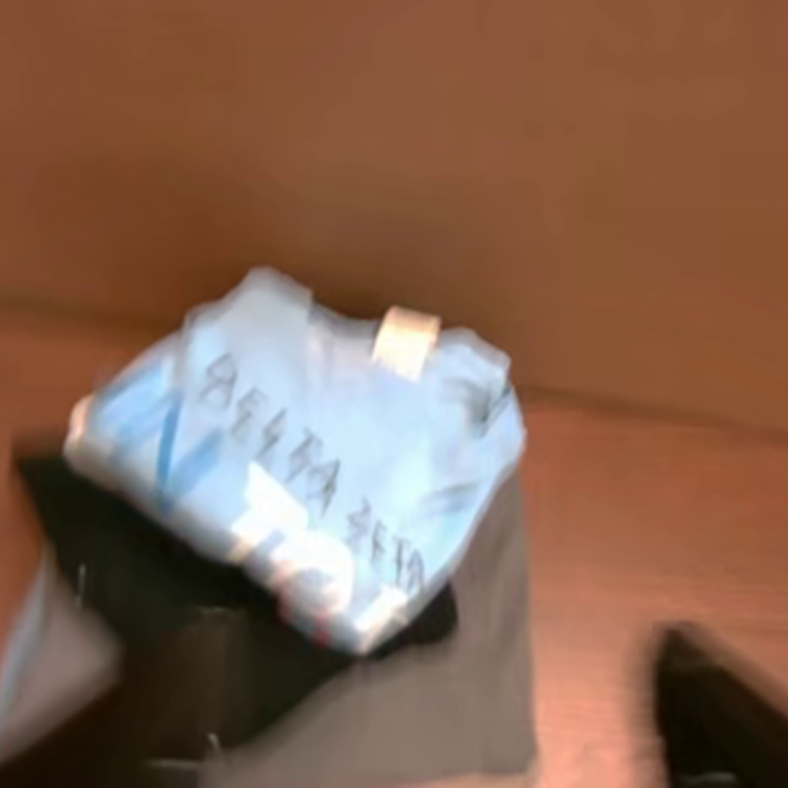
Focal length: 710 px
How far must I push the gripper forward so the fingertips line up with the small tag at pixel (406, 340)?
A. 61.5 cm
B. 13.6 cm
C. 130.5 cm
D. 28.9 cm
D
Does the cloth at pixel (318, 467) appear on the left or right relative to the tool tip?
A. left
B. right
A
Left or right of the claw is the small tag at pixel (406, 340)?
A. left
B. right
A
16 cm forward along the gripper axis — would that still leave it short of the cloth at pixel (318, 467)?
A. No
B. Yes
B
